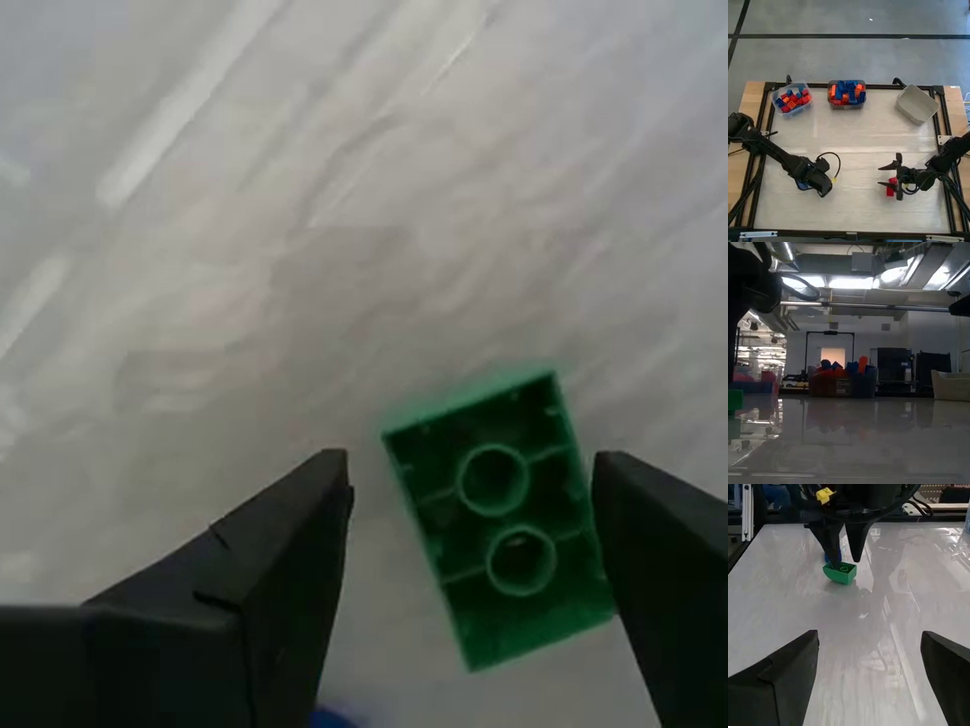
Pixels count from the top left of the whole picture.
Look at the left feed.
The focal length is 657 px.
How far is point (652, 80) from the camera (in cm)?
12.9
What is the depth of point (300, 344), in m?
0.129
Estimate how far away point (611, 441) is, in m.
0.137
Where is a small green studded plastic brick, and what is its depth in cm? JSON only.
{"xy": [502, 520], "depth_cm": 11.5}
